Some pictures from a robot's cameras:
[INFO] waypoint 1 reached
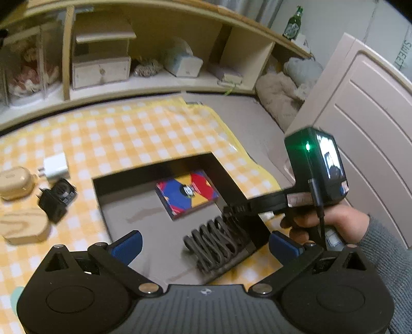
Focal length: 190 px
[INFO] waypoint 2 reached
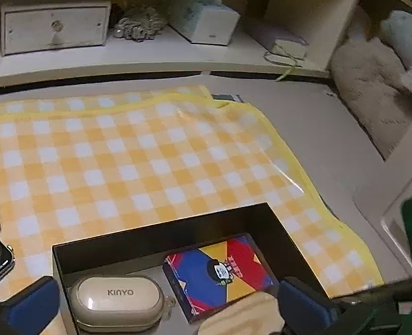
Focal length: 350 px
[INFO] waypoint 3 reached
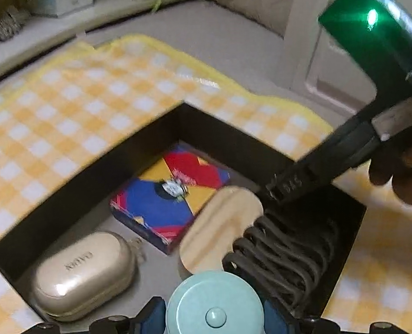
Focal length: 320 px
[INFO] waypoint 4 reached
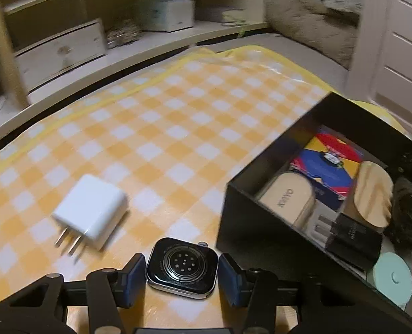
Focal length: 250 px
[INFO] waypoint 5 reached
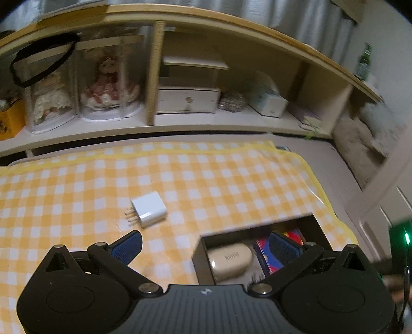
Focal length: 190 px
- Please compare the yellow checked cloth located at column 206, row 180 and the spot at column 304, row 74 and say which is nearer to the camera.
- the yellow checked cloth located at column 206, row 180
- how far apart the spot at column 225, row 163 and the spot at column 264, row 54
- 541 millimeters
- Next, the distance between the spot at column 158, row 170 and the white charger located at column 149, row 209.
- 92 millimeters
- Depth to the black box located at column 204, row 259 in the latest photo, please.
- 209 millimeters
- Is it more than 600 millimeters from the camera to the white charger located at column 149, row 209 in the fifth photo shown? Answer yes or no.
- no
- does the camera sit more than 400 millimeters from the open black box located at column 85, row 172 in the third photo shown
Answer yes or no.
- no
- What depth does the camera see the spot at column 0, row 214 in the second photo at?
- 283 millimeters
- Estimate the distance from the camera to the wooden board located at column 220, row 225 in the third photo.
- 245 millimeters
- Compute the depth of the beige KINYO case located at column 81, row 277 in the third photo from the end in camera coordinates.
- 183 millimeters
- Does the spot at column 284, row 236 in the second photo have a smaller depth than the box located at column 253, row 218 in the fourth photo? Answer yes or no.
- no
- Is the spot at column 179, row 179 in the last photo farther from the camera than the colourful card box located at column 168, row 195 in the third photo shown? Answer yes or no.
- yes
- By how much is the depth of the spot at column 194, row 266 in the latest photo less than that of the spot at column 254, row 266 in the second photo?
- 74 millimeters
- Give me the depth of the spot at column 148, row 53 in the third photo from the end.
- 412 millimeters
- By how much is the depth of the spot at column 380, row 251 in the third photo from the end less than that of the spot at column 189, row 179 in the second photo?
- 149 millimeters
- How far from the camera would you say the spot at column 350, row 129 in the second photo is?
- 682 millimeters
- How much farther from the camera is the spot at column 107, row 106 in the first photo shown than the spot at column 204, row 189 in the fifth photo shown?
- 83 millimeters
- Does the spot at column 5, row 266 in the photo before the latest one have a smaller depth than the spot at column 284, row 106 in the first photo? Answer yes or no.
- yes
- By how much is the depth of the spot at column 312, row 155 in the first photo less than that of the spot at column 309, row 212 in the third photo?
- 87 millimeters
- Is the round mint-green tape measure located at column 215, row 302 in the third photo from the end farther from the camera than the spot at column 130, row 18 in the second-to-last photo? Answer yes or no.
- no
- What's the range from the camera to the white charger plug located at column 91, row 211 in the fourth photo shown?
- 155 millimeters
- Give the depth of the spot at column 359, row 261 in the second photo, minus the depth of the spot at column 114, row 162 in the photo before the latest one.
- 157 millimeters
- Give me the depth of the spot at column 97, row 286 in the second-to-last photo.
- 80 millimeters
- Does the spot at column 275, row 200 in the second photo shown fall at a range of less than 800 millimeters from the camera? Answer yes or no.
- yes
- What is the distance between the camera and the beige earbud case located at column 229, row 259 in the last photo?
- 233 millimeters
